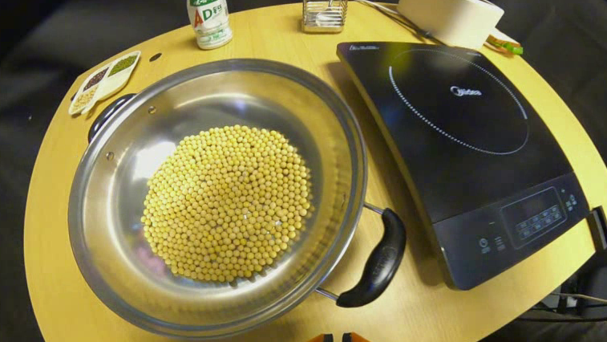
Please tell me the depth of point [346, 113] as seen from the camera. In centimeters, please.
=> 20.3 centimeters
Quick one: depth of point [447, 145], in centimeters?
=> 22.2 centimeters
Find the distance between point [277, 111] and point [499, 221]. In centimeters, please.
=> 25.2 centimeters
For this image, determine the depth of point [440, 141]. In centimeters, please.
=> 22.4 centimeters
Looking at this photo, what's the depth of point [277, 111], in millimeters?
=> 265 millimeters
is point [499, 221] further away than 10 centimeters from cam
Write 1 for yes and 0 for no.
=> 1
